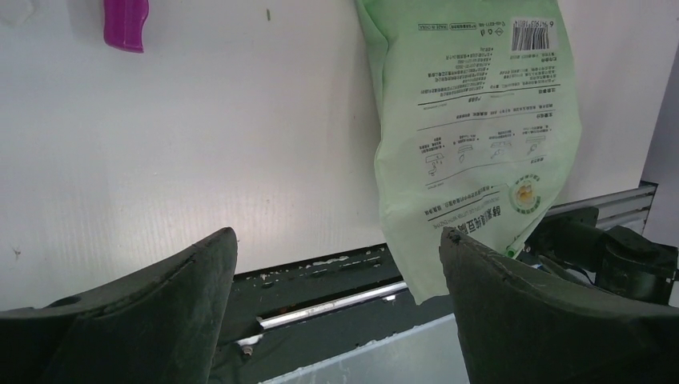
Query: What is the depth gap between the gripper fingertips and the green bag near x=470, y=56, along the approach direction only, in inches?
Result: 8.0 inches
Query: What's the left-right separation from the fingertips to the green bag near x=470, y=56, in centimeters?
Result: right: 11.6 centimeters
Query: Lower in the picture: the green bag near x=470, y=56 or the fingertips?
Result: the fingertips
